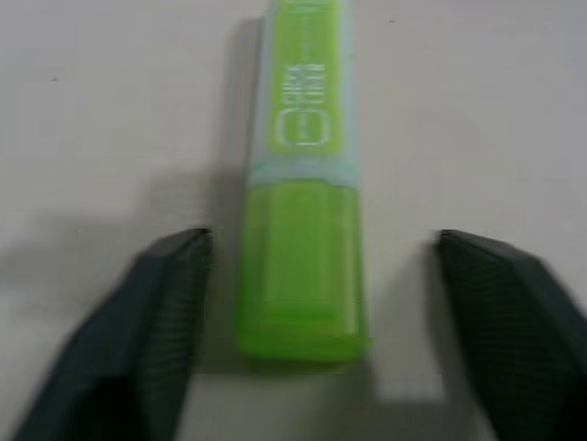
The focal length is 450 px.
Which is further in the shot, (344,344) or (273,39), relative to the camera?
(273,39)

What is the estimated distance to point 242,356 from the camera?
92 millimetres

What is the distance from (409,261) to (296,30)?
0.212ft

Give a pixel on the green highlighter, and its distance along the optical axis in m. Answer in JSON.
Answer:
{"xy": [303, 180], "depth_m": 0.093}

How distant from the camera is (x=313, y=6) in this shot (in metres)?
0.117

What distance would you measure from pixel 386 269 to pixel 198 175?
52mm

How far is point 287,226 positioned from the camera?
0.088m

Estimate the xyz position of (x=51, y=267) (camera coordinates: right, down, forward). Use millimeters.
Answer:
(-55, 11, 102)

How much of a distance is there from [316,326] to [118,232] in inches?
2.18

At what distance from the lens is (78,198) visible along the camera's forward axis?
0.110m

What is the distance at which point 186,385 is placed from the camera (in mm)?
82

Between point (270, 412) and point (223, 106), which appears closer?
point (270, 412)

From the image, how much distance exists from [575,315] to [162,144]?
9.8 centimetres

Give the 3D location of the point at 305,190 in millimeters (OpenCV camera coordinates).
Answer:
(2, -6, 92)

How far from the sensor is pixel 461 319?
0.089m

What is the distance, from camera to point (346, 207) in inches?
3.56

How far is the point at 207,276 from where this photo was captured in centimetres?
10.0
